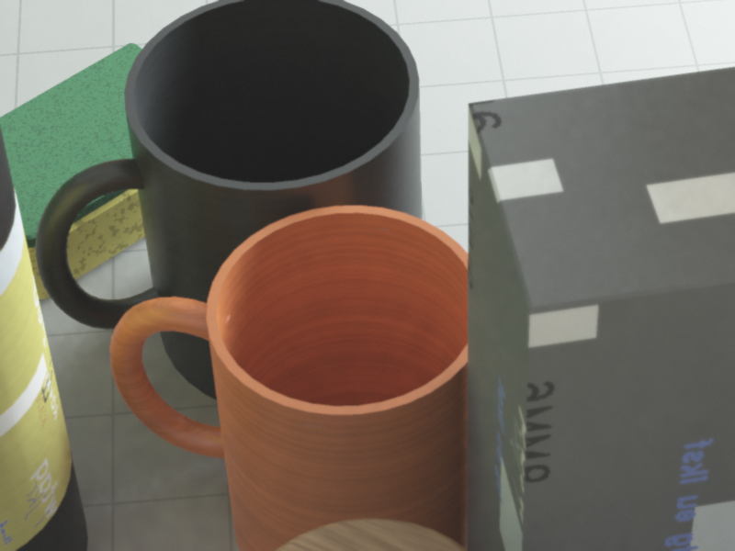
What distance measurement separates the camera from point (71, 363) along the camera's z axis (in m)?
0.732

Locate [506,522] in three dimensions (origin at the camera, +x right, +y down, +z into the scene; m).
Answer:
(0.037, 0.065, 0.564)

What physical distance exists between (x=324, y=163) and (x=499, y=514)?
20.7cm

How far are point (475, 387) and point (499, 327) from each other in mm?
63

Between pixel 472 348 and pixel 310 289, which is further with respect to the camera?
pixel 310 289

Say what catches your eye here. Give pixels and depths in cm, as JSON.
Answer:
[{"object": "mug", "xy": [328, 344], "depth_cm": 68.0}]

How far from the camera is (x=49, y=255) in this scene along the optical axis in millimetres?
675

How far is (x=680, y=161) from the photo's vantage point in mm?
508

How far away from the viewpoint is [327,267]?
65.4 centimetres

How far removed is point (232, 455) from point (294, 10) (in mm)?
156

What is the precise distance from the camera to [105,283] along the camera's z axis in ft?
2.482

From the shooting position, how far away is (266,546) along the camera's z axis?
64.8 cm

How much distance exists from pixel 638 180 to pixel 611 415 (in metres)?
0.056

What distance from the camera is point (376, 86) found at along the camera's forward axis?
0.706m

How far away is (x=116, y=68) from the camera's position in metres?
0.784

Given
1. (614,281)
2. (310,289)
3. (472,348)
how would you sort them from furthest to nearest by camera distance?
1. (310,289)
2. (472,348)
3. (614,281)

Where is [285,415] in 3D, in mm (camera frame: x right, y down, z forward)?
(-23, 39, 591)

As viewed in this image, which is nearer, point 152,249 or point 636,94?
point 636,94
